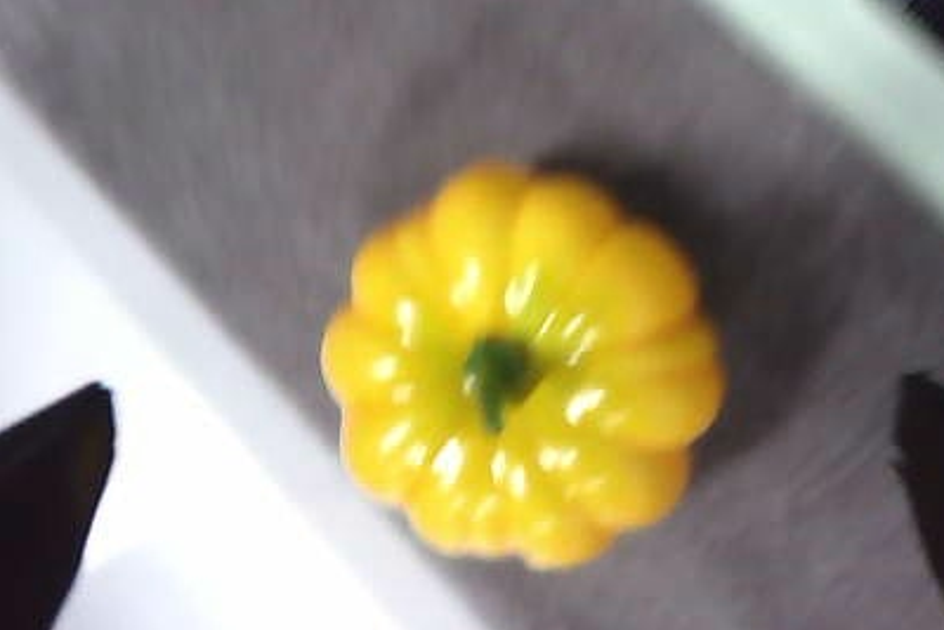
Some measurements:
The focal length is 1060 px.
(1) Give the horizontal offset in the image from the fingertips to the pumpkin at (x=520, y=362). I need it in cm.
Solution: It's 0.2 centimetres right.
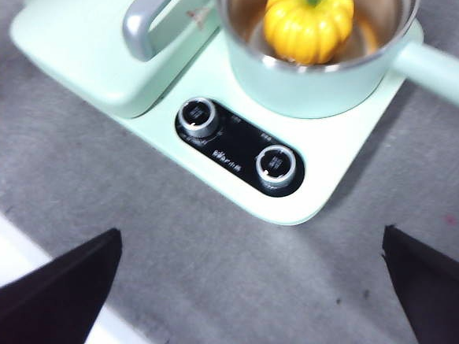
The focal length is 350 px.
(2) Give the horizontal offset in the image from the fingertips to the pumpkin. I need it in cm.
Solution: It's 4.8 centimetres right.
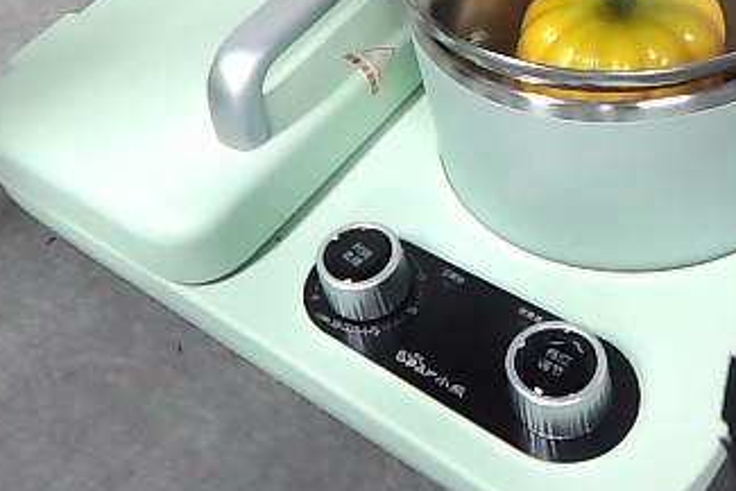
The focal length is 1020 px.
(3) Give the horizontal offset in the image from the fingertips to the pumpkin at (x=621, y=16). I need it in cm.
Solution: It's 10.6 centimetres right.
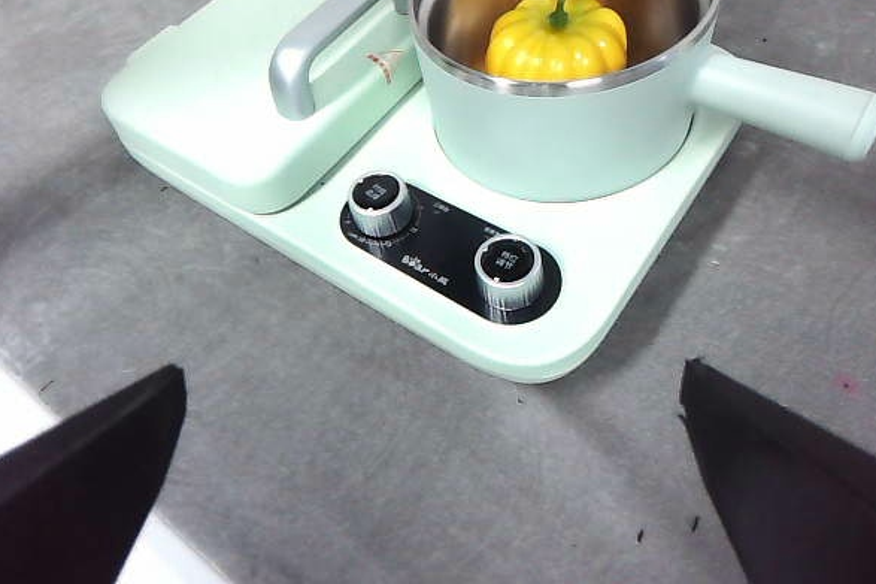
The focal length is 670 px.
(4) Give the horizontal offset in the image from the fingertips to the pumpkin. I need it in cm.
Solution: It's 7.0 centimetres right.
